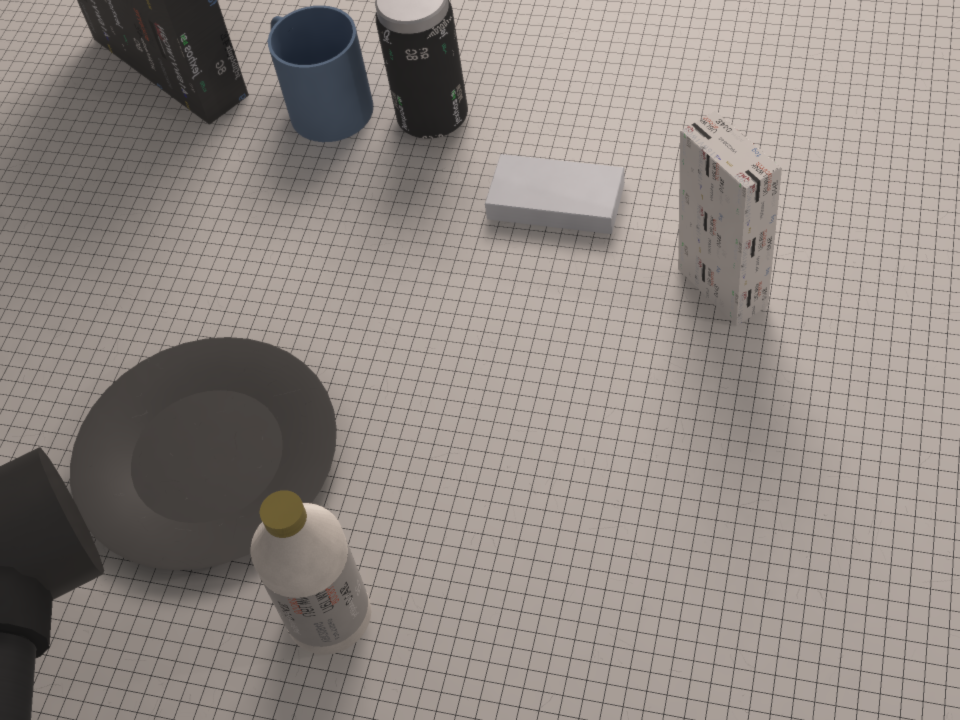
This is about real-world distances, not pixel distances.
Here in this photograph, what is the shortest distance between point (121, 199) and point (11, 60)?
0.854 feet

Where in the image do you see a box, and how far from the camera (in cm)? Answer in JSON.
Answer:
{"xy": [555, 193], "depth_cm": 129.7}

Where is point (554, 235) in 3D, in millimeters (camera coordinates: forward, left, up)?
(1299, -68, 114)

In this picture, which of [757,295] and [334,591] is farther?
[757,295]

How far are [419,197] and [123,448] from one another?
1.191 feet

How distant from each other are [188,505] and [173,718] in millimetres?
181

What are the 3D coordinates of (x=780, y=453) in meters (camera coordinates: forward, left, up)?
(1.144, -0.242, -0.075)

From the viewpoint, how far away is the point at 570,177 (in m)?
1.31

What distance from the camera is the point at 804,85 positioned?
4.504 feet

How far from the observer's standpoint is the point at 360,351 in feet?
4.09

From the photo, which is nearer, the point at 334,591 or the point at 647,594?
the point at 334,591

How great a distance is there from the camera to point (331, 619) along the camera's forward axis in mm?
1041

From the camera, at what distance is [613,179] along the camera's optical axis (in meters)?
1.30

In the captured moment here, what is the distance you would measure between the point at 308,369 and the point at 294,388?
0.067 feet

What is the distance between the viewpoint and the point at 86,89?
1.48 meters

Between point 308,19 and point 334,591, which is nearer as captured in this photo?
point 334,591

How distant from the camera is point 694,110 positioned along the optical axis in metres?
1.37

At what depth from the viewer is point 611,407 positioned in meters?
1.19
